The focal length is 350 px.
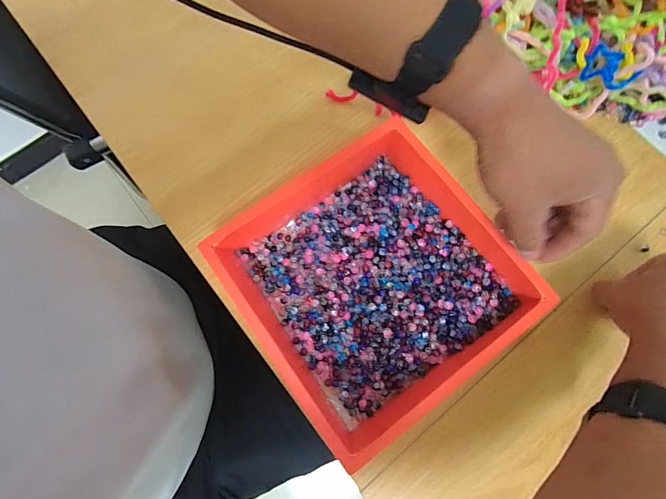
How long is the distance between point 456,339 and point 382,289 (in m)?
0.085

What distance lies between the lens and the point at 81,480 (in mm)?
214

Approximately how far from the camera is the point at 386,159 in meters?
0.397

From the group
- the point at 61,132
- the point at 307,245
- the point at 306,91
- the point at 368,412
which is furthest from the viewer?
the point at 61,132

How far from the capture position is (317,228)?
1.246 feet

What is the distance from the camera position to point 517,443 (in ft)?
1.120

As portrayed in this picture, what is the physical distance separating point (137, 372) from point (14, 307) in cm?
10.9

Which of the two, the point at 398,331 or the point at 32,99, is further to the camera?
the point at 32,99

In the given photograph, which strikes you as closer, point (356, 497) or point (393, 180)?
point (393, 180)

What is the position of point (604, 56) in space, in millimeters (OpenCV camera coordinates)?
(304, -216, 395)

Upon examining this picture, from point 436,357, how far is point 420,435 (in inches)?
3.14

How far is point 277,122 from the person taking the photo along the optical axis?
42.3 centimetres

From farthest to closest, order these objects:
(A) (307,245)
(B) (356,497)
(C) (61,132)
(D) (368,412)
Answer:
(B) (356,497)
(C) (61,132)
(A) (307,245)
(D) (368,412)

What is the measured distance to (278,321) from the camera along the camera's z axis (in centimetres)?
36.2

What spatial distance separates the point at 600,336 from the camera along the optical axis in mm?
364

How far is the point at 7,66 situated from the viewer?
44.7cm

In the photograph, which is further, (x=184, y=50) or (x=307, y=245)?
(x=184, y=50)

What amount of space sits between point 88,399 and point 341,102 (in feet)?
1.250

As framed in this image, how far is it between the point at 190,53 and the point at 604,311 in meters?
0.553

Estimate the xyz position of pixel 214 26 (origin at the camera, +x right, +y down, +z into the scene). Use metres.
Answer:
(-0.144, -0.272, 0.431)

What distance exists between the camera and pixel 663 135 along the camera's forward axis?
16.64 inches

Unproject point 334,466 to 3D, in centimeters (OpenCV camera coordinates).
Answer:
(0.5, 71.9, 117.4)

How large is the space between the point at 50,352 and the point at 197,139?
270 millimetres
